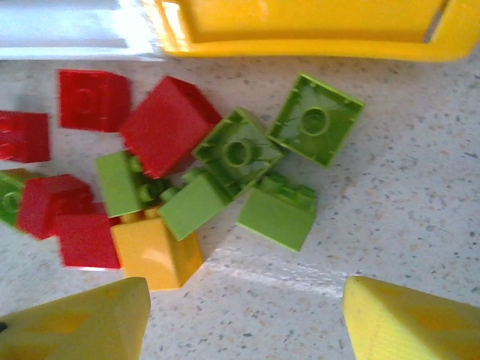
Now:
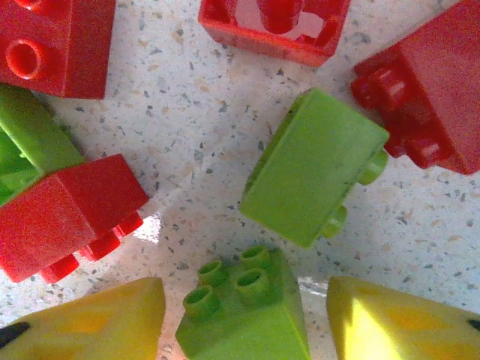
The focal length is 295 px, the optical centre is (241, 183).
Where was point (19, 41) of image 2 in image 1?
[4, 143]
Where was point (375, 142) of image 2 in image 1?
[117, 165]
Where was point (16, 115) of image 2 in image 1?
[9, 173]
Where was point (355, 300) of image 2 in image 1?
moved
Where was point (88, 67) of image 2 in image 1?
[38, 147]
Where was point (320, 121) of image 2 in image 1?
[97, 160]
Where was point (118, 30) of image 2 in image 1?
[53, 127]
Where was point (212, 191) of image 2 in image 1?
[103, 199]
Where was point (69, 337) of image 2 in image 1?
on the gripper
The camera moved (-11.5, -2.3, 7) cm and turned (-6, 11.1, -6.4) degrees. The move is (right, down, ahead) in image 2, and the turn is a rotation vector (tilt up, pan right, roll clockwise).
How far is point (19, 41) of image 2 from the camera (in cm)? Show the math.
Same point in image 1: (4, 143)
Lens distortion: small
Without the rotation = (4, 143) rotated by (6, -11.1, 6.4) degrees = (-108, 62)
Parallax in x = -108 − 19 = -127 px
Pixels from centre = -108 − 241 = -349 px
Depth = (focal length × move right − pixels from centre × move ahead) ÷ parallax = (295 × (-11.5) − (-349) × 7) ÷ (-127) = (-3392.5 − (-2443)) ÷ (-127) = -949.5 ÷ (-127) = 7.5 cm
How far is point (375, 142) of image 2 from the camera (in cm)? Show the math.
Same point in image 1: (117, 165)
Lens distortion: small
Without the rotation = (117, 165) rotated by (6, -11.1, 6.4) degrees = (45, 111)
Parallax in x = 45 − 375 = -330 px
Pixels from centre = 45 − 241 = -196 px
Depth = (focal length × move right − pixels from centre × move ahead) ÷ parallax = (295 × (-11.5) − (-196) × 7) ÷ (-330) = (-3392.5 − (-1372)) ÷ (-330) = -2020.5 ÷ (-330) = 6.1 cm
